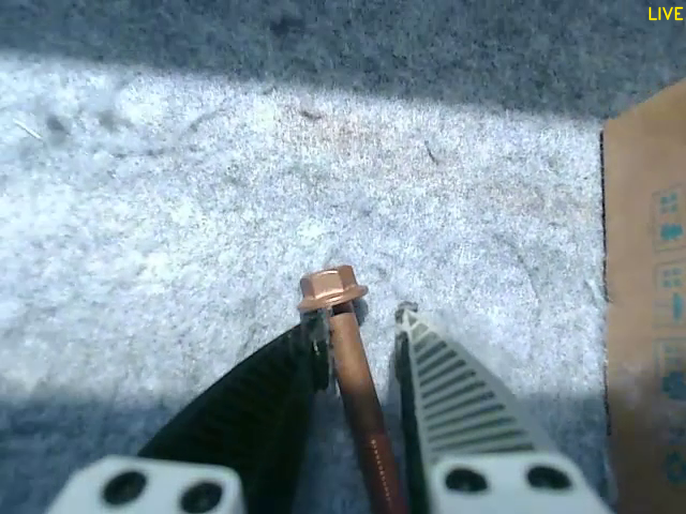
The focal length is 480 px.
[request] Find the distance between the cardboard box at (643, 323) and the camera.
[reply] 15.2cm
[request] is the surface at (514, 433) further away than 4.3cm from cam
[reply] Yep
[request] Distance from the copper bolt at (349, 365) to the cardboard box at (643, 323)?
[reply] 9.6cm
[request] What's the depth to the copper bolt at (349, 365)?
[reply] 12.8cm
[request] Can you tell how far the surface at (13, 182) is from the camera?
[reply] 12.7cm
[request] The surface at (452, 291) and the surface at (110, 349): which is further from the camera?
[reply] The surface at (452, 291)
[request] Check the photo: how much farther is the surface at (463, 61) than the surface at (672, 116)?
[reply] 2.4cm
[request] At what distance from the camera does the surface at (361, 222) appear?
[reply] 15.1cm
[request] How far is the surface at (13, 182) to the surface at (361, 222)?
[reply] 9.6cm
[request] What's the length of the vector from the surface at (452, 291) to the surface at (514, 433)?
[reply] 7.5cm
